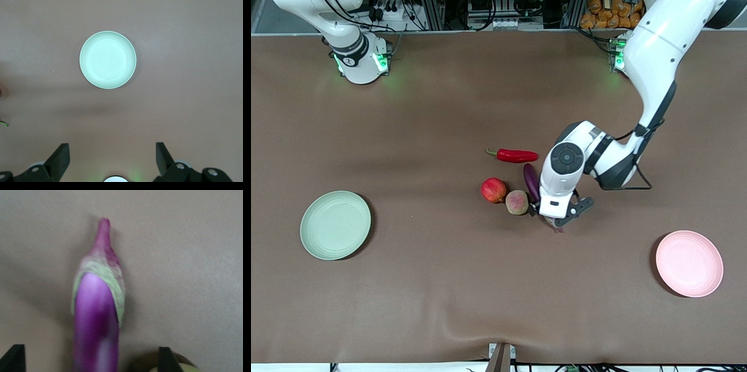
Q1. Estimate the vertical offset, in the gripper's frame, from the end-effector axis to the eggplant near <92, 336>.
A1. Up by 2.0 cm

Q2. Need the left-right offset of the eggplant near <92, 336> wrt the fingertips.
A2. Right by 0.1 cm

